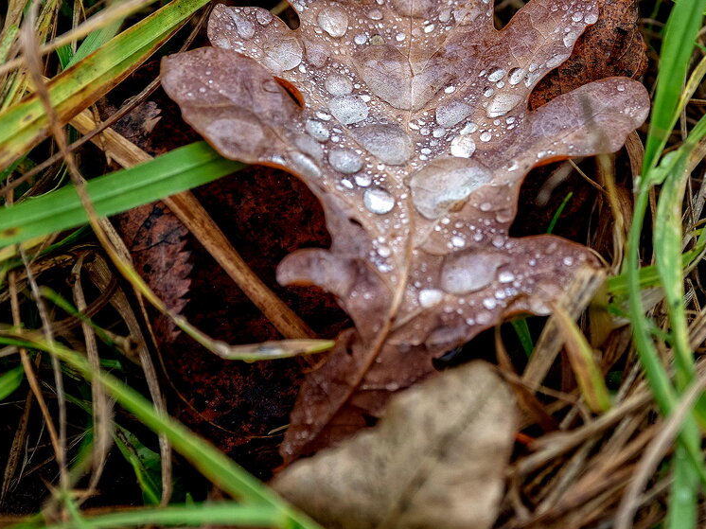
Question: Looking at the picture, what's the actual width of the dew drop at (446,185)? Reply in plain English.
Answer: The dew drop at (446,185) has a width of 0.8 centimetres.

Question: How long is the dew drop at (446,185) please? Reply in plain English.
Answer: The physical length of the dew drop at (446,185) comes to roughly 1.2 centimetres.

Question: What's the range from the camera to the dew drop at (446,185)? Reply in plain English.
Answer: The dew drop at (446,185) sits 15.9 centimetres from the camera.

